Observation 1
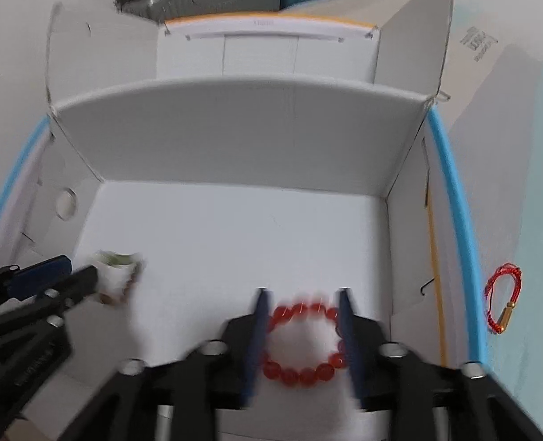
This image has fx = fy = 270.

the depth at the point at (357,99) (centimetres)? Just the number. 16.4
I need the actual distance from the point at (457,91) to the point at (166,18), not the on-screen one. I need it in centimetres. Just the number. 64.9
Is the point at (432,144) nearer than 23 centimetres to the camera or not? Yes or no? Yes
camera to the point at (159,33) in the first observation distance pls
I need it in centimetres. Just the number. 34.2
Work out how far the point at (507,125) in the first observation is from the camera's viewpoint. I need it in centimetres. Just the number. 33.5
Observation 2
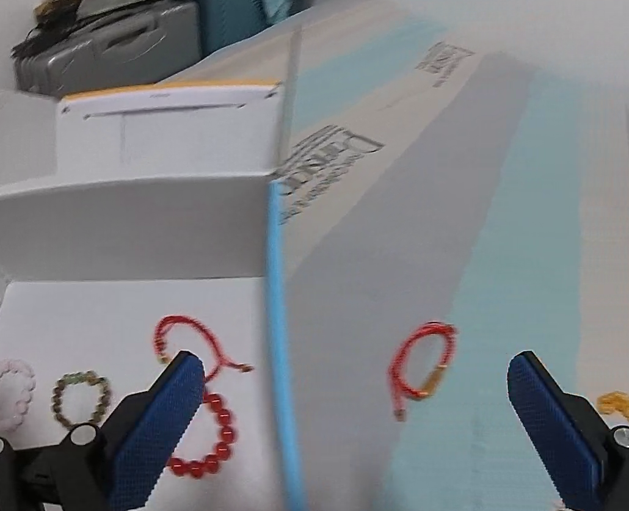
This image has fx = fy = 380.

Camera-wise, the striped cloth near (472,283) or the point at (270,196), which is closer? point at (270,196)
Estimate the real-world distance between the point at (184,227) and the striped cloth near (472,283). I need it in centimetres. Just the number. 28.7
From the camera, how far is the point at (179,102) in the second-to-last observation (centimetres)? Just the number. 18.6
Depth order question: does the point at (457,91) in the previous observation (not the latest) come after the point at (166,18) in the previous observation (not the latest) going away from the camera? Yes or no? No
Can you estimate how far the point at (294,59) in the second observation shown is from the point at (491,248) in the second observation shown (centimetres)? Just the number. 61.2
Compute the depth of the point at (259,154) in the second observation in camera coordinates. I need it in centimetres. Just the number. 48.3
